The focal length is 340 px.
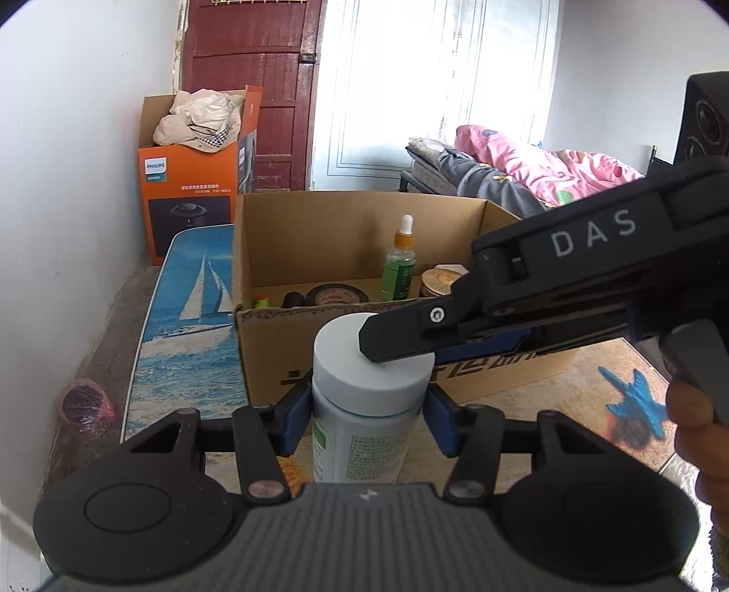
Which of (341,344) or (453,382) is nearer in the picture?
(341,344)

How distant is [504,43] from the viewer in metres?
1.675

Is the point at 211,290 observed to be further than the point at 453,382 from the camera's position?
Yes

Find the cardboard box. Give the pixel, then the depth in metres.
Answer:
(273, 346), 0.176 metres

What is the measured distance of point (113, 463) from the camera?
0.186 feet

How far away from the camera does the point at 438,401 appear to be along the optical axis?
11.4 cm

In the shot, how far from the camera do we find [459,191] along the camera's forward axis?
2.925 ft

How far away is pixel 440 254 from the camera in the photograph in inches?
17.35

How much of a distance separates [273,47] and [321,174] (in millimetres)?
886

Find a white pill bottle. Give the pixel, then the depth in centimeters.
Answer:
(364, 410), 11.4 centimeters

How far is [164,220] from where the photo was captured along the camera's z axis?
3.891 feet

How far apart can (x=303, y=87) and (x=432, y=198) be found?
1780 millimetres

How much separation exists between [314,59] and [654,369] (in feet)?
6.827

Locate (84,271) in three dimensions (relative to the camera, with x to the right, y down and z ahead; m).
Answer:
(-0.911, -0.132, 0.808)

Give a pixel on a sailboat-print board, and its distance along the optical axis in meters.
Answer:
(191, 318), 0.323 meters

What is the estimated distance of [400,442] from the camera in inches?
5.08

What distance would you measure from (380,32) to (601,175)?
1.494m

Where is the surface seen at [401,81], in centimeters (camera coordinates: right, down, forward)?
(20.3, -142.1, 175.2)

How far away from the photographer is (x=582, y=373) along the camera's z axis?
0.321 meters

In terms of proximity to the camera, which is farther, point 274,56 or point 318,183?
point 318,183
